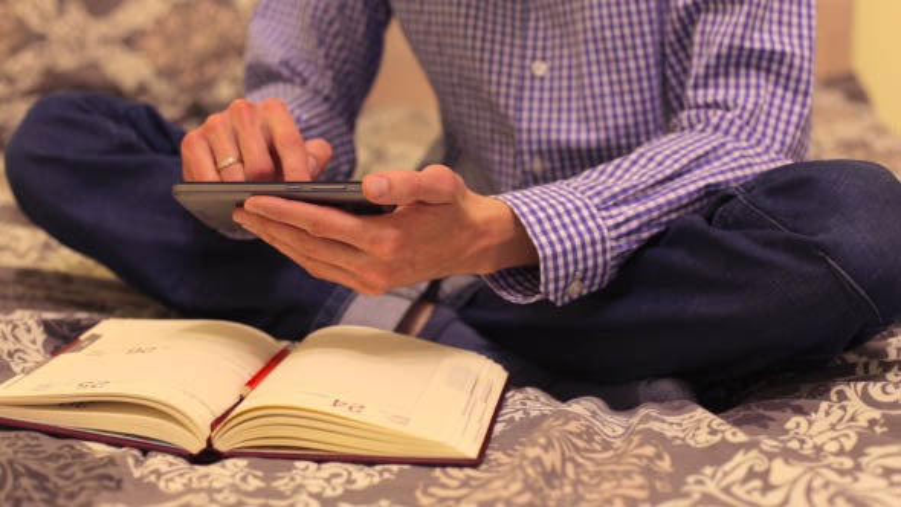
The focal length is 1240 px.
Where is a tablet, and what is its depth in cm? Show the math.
Pixel: (235, 196)
Opposite edges: (179, 202), (391, 206)
Apparent span = √((391 − 179)² + (206 − 202)²) = 212 px
True span ≈ 13.7 cm
Distance = focal length × true span / apparent span = 1240 × 13.7 / 212 = 80.1 cm
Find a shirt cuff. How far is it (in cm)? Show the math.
Pixel: (556, 246)
Opposite edges: (547, 298), (567, 185)
Apparent span = √((567 − 547)² + (298 − 185)²) = 115 px
True span ≈ 7.8 cm
Distance = focal length × true span / apparent span = 1240 × 7.8 / 115 = 84.1 cm
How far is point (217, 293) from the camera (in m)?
0.961
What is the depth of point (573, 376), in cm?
91.5
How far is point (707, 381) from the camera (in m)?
0.863
